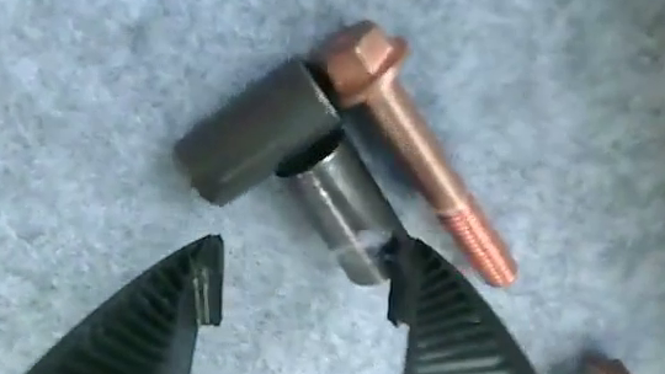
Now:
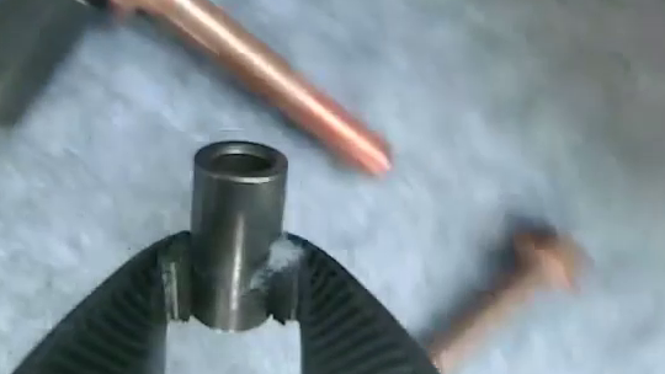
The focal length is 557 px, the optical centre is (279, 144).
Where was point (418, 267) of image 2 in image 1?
hidden
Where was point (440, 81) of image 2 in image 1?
[573, 216]
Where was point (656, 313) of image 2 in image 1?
out of view
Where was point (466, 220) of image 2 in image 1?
[548, 338]
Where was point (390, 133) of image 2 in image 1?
[513, 249]
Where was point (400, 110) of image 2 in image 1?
[530, 232]
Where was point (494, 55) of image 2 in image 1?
[627, 206]
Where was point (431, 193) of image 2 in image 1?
[528, 308]
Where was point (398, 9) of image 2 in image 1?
[562, 146]
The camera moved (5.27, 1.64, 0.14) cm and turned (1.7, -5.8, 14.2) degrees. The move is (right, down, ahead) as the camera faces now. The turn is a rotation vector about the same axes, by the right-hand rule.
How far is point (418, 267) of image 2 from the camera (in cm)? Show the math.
Match in image 1: hidden, so can't triangulate
Estimated depth ≈ 14.7 cm
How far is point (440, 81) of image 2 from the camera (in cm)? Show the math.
Match in image 1: (573, 216)
Lens distortion: small
With the camera's turn undone = (573, 216) rotated by (-1.7, 5.8, -14.2) degrees = (661, 151)
Parallax in x = 661 − 440 = 221 px
Pixels from centre = 661 − 279 = 382 px
Depth = (focal length × move right − pixels from centre × move ahead) / parallax = (557 × 5.27 − 382 × 0.14) / 221 = (2935.39 − 53.48) / 221 = 2881.91 / 221 = 13.0 cm
